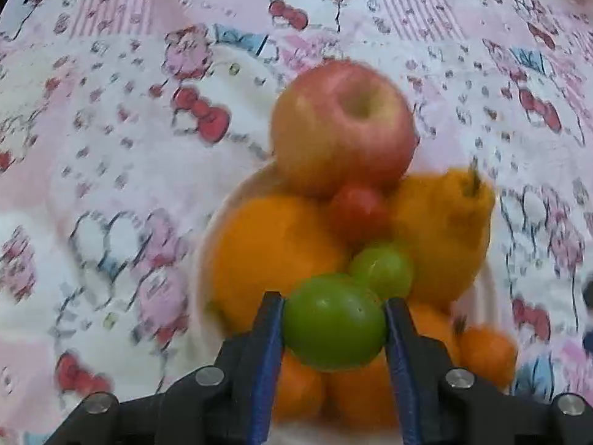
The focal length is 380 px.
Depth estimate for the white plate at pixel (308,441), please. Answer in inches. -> 6.9 in.
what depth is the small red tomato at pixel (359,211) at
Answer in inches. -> 6.8 in.
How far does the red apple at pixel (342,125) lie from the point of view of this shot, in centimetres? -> 18.0 cm.
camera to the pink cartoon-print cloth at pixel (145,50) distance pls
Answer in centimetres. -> 27.5 cm.
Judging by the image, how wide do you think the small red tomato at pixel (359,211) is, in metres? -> 0.028 m.
